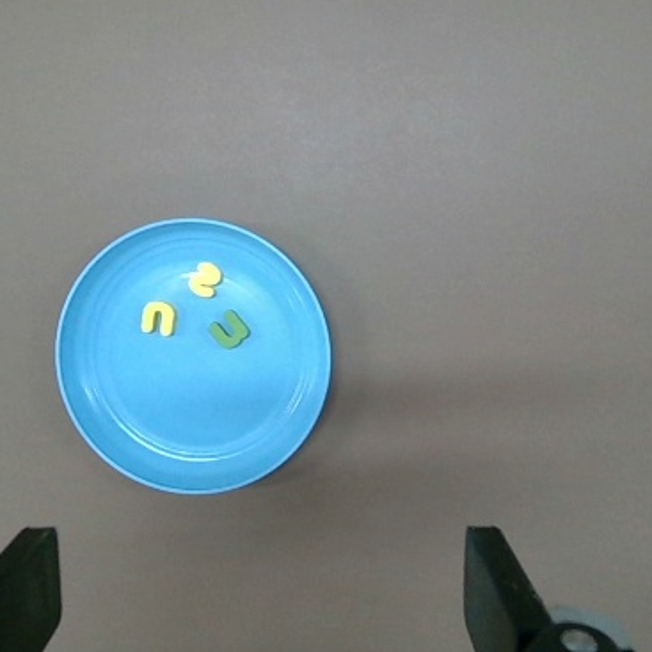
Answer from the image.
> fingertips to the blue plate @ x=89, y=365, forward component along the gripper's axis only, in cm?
That'd be 34 centimetres.
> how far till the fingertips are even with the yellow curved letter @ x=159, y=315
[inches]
14 inches along the approach axis.
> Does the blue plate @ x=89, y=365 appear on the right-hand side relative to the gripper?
no
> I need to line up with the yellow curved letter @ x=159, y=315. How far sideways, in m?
0.10 metres to the left to line up with the yellow curved letter @ x=159, y=315.
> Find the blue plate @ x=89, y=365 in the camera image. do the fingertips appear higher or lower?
In the camera image, the fingertips appear lower than the blue plate @ x=89, y=365.
